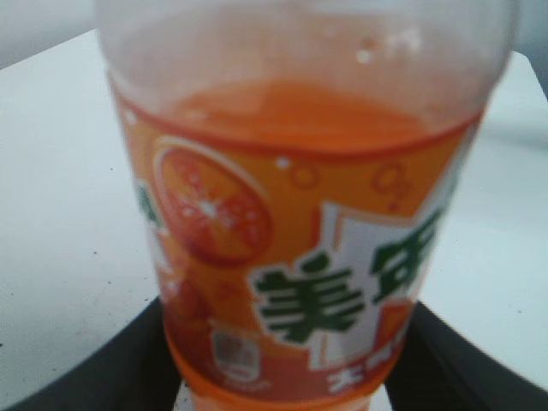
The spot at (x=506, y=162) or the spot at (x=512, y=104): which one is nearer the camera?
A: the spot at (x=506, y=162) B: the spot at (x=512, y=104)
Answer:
A: the spot at (x=506, y=162)
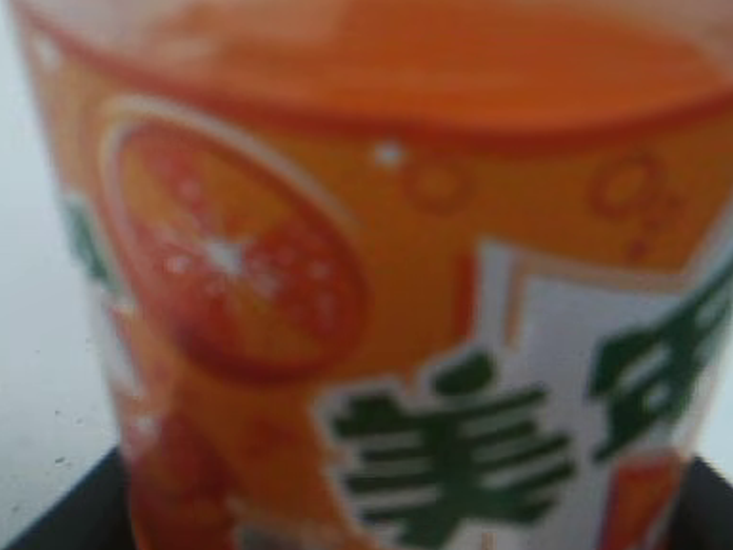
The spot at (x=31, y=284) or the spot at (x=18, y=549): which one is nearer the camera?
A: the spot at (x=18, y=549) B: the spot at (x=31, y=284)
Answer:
A: the spot at (x=18, y=549)
